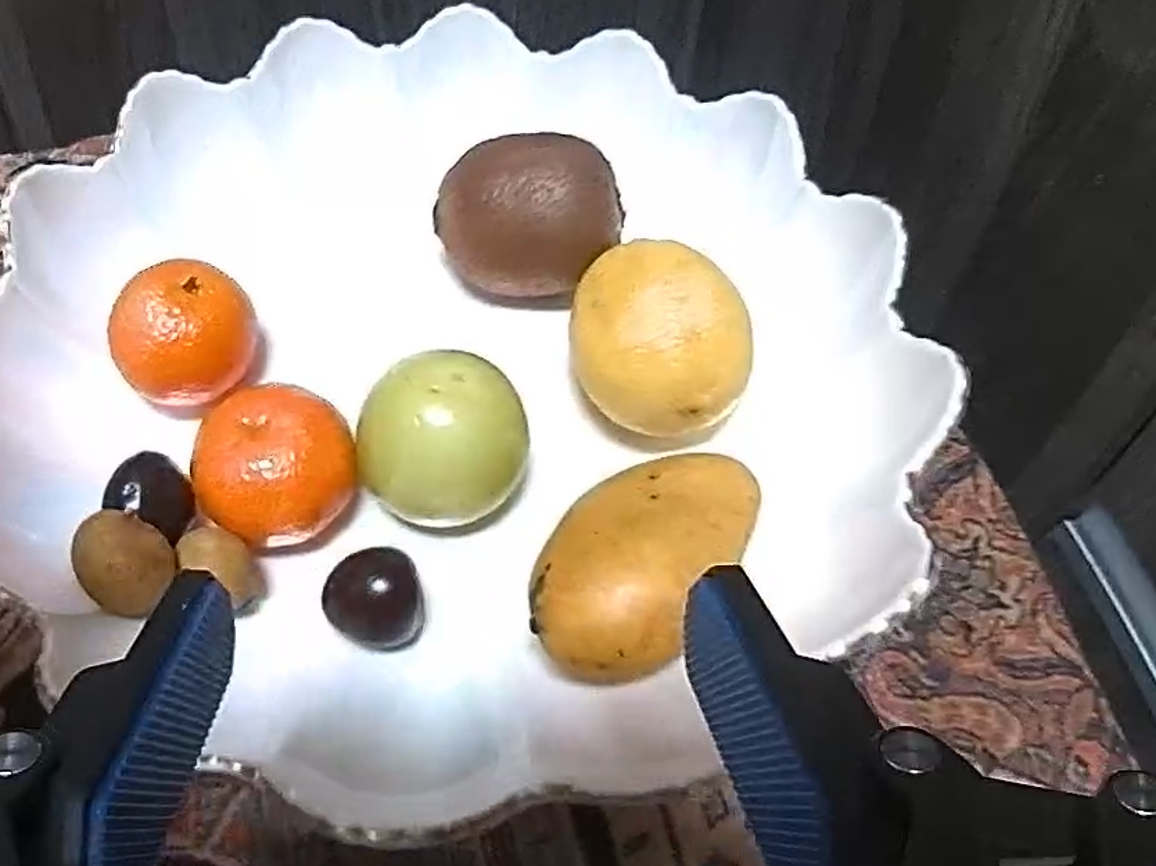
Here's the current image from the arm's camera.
Is it wrong to say that the mango sits right of the green apple from the camera's point of view?

No.

If this photo were flipped top-to-bottom, on which side would the white scalloped plate at <792, 178> appear, right or left?

Right.

If a tool must reach the mango from the side facing the green apple, is that left or right, from the camera's view?

Left.

Turning the camera which way, right or left, would succeed in moving the white scalloped plate at <792, 178> toward the centre of the frame?

Right.

